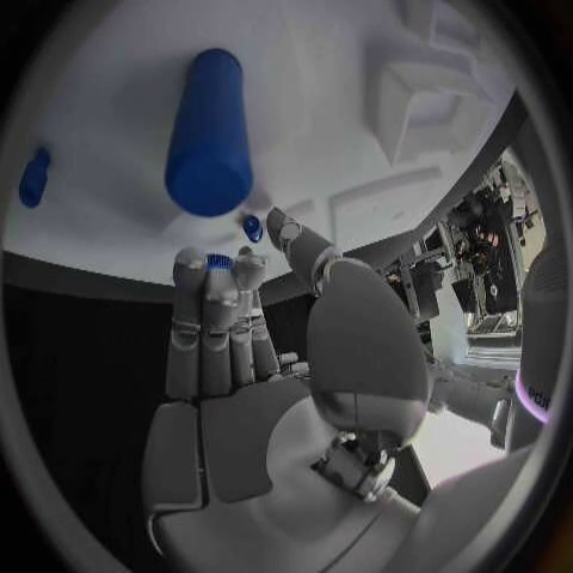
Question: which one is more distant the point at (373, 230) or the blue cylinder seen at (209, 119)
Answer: point at (373, 230)

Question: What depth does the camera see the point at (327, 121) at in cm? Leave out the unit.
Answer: 6.2

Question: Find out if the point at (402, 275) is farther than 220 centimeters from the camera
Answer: No

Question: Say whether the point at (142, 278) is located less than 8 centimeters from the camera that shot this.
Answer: No

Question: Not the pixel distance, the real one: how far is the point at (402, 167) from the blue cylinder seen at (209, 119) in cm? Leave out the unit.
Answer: 14.3

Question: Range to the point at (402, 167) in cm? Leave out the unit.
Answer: 9.5

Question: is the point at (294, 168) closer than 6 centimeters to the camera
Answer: No

